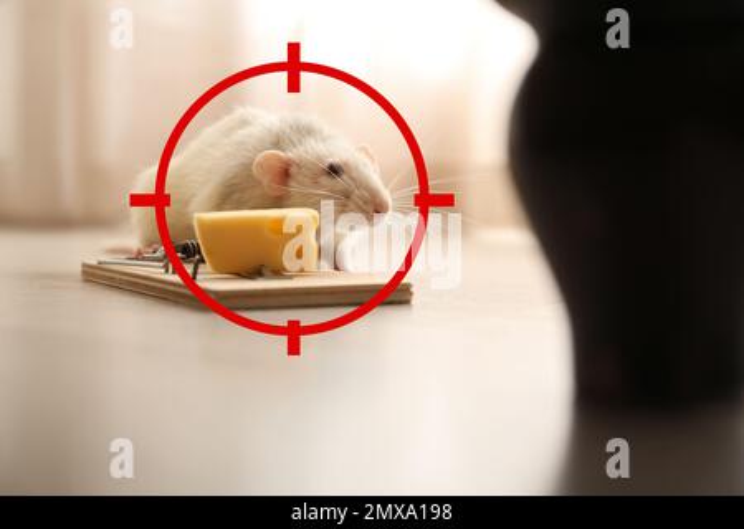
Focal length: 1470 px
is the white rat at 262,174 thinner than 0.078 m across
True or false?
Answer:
True
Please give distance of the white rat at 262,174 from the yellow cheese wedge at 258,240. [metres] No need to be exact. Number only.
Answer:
0.06
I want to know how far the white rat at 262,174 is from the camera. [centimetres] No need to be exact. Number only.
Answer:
81
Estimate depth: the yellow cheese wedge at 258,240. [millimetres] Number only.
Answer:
769
